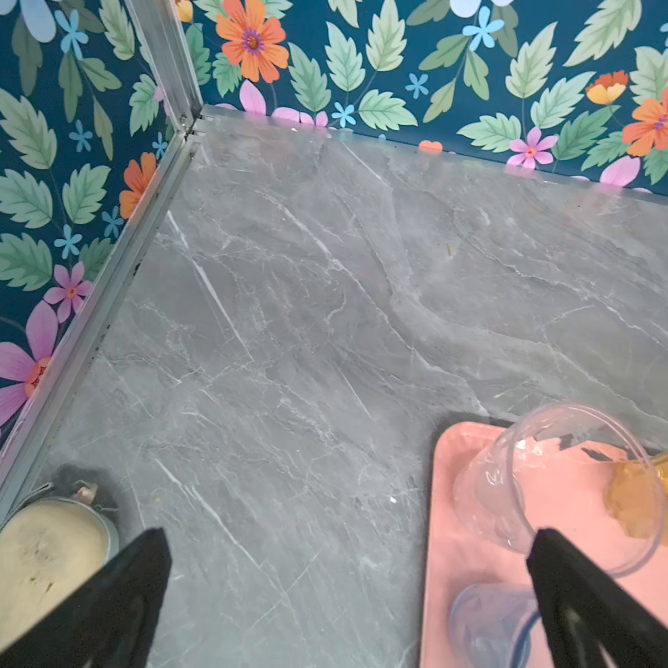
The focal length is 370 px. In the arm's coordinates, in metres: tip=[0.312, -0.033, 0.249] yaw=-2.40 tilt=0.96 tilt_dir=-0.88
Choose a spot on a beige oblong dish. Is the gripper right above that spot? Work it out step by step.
Beige oblong dish: at (32, 566)
Spot straight below the gripper: (335, 550)
Error right in the picture ≈ -0.201 m
Error up in the picture ≈ -0.009 m
Picture right, in the arm's axes = (cos(yaw), sin(yaw)) = (cos(-2.40), sin(-2.40)) = (-0.737, -0.675)
Picture up, in the arm's axes = (-sin(yaw), cos(yaw)) = (0.675, -0.737)
Move = error right × picture right + error up × picture up = -0.201 × (-0.737, -0.675) + (-0.009) × (0.675, -0.737) = (0.142, 0.142) m
Goal = tip + move = (0.312, -0.033) + (0.142, 0.142) = (0.454, 0.109) m
Distance to move = √(0.142² + 0.142²) = 0.201 m
Lined up (within 0.02 m)? 0.201 ≥ 0.02, so no
